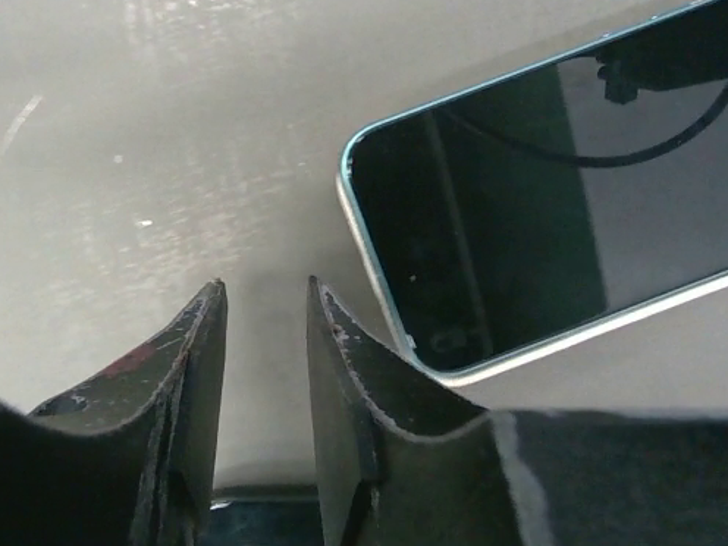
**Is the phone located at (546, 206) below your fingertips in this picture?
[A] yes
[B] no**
[B] no

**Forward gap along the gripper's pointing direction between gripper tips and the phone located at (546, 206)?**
20 millimetres.

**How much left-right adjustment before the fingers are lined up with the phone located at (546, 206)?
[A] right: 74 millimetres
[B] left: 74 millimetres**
[A] right: 74 millimetres

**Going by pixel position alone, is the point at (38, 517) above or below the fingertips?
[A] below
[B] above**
[A] below

